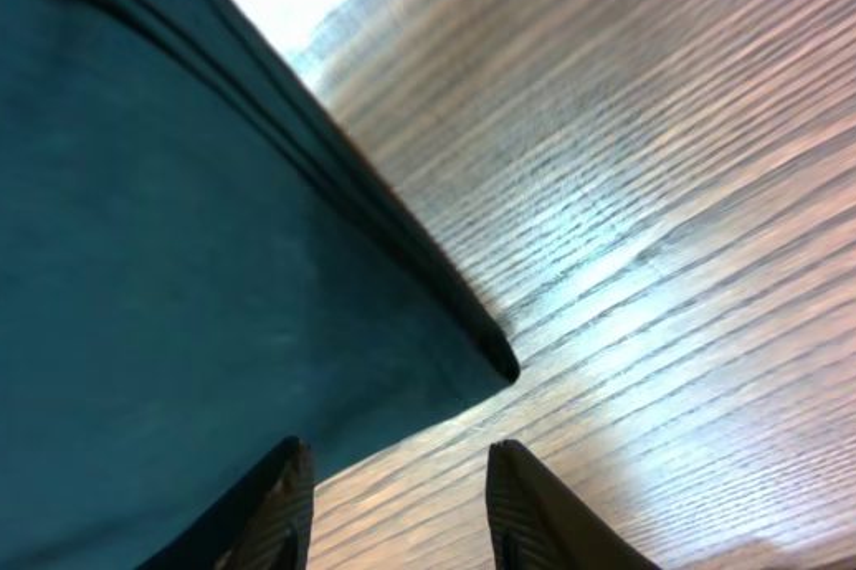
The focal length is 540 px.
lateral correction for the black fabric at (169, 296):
left
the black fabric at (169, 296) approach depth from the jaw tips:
73 mm
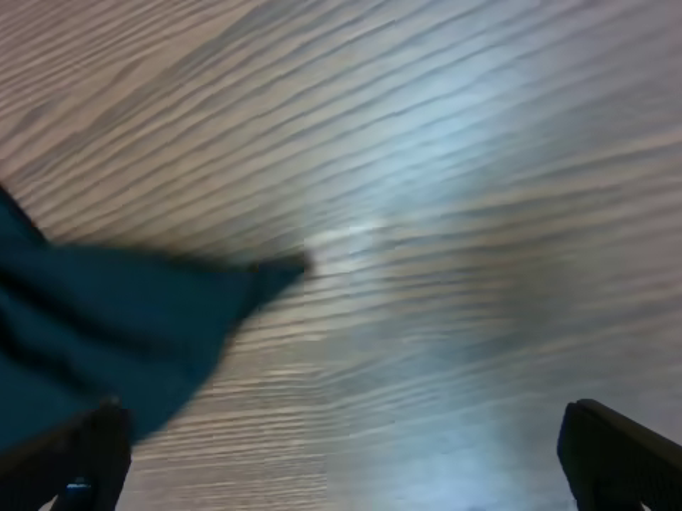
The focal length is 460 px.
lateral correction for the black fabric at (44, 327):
left
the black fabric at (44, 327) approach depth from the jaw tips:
177 mm
